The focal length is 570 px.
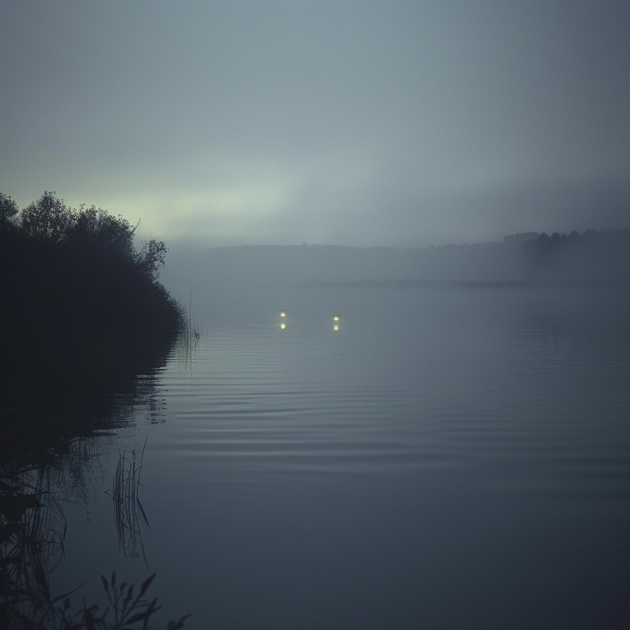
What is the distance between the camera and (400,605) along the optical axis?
5961 millimetres

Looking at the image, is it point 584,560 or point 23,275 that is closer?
point 584,560

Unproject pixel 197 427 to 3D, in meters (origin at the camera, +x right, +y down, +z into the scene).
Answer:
(-2.79, 2.66, 13.54)

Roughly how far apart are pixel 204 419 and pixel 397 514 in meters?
7.43

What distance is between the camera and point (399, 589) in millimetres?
6230

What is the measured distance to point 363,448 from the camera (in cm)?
1146

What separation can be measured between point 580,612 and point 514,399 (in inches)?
439

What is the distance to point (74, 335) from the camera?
1927 centimetres

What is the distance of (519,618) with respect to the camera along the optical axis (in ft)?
18.7

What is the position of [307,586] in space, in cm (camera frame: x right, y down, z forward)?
(-8, 300, 634)

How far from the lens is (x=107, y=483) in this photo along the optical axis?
380 inches

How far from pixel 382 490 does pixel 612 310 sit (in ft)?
209

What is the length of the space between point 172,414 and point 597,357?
19.0 metres

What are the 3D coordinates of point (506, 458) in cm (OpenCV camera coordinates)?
(359, 269, 1077)

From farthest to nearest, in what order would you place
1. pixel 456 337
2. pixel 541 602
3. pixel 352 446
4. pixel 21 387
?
pixel 456 337, pixel 21 387, pixel 352 446, pixel 541 602

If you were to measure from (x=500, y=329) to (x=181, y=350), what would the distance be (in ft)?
75.1

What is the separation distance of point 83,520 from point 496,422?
31.3 ft

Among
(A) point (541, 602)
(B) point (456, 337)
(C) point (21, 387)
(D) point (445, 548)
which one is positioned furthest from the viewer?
(B) point (456, 337)

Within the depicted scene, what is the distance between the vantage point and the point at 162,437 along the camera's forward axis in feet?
41.3

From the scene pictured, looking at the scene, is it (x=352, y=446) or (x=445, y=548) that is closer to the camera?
(x=445, y=548)

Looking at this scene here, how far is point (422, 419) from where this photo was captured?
14078 mm

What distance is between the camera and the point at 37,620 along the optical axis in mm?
5496
